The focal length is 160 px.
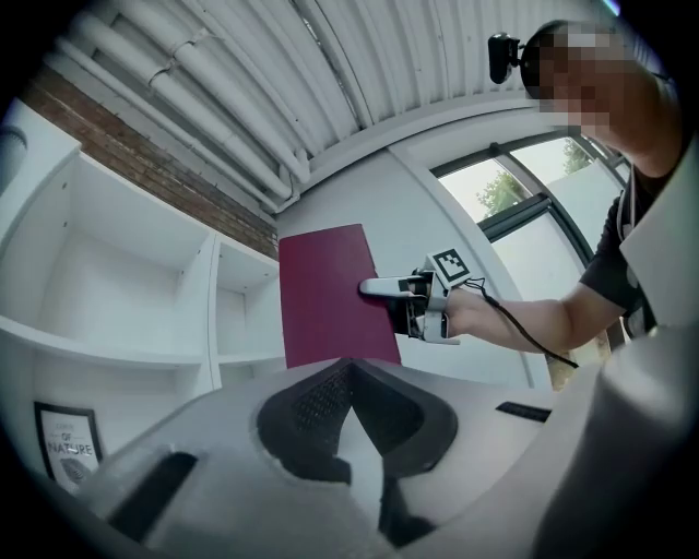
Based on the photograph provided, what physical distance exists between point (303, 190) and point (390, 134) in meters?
0.78

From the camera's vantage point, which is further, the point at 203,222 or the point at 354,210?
the point at 354,210

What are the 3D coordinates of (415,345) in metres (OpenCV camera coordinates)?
(0.282, 0.301, 0.659)

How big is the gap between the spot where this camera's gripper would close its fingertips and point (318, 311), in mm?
156

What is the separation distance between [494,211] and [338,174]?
1.24 m

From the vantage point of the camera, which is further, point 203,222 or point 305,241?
point 203,222

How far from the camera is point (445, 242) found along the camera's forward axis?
0.74 meters

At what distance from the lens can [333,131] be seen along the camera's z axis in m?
1.02

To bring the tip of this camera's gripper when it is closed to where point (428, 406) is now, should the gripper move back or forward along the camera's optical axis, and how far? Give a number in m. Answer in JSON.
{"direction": "back", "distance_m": 0.057}

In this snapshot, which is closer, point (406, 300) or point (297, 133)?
point (406, 300)

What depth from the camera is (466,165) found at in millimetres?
1111

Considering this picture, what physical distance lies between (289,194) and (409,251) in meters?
0.82

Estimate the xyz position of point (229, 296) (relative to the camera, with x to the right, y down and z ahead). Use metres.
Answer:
(-0.491, 0.082, 0.584)

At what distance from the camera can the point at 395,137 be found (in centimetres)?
97.5

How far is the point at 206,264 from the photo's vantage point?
1.044 feet

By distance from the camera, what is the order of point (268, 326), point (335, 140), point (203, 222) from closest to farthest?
point (268, 326) → point (203, 222) → point (335, 140)

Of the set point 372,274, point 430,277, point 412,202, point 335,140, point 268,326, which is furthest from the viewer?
point 335,140

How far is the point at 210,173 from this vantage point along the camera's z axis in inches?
28.71

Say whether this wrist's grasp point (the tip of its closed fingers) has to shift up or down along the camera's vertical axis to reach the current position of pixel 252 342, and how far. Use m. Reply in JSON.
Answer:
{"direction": "down", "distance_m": 0.203}

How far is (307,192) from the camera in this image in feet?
4.09

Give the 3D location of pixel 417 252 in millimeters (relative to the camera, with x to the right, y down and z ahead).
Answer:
(331, -117, 774)

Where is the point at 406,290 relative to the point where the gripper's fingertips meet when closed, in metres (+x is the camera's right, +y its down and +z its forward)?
(0.077, -0.031, 0.132)

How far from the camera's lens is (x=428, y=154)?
1.06 meters

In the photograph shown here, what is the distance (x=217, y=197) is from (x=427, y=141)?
4.769ft

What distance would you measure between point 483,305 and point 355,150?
1249 mm

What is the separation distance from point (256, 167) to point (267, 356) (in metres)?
0.92

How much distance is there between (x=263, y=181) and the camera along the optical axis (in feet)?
2.68
